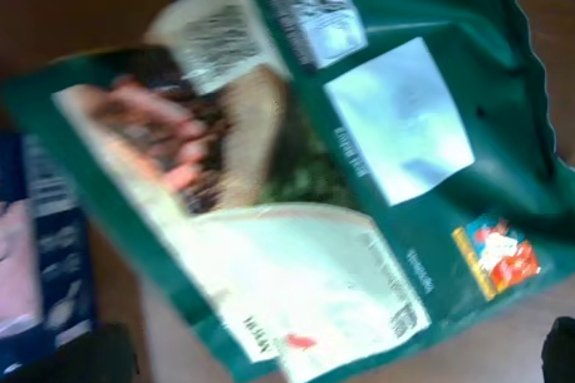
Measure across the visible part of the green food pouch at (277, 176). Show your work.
Real size ≈ 21.2 cm
Opposite edges: (125, 253), (530, 48)
Size in the image = sqrt((530 - 125)^2 + (253 - 48)^2) = 454 px
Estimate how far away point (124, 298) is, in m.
0.274
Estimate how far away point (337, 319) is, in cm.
19.7
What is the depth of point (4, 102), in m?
0.167
